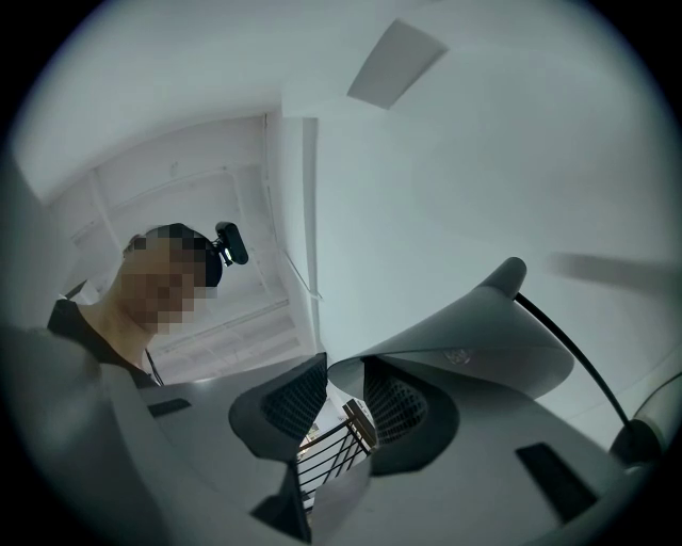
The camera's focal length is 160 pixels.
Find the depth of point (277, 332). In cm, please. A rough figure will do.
approx. 344 centimeters
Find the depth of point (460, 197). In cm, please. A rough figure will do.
approx. 27 centimeters
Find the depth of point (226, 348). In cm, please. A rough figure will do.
approx. 273 centimeters
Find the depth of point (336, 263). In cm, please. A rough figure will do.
approx. 86 centimeters
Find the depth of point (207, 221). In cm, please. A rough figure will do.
approx. 125 centimeters
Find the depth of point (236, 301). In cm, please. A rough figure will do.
approx. 229 centimeters
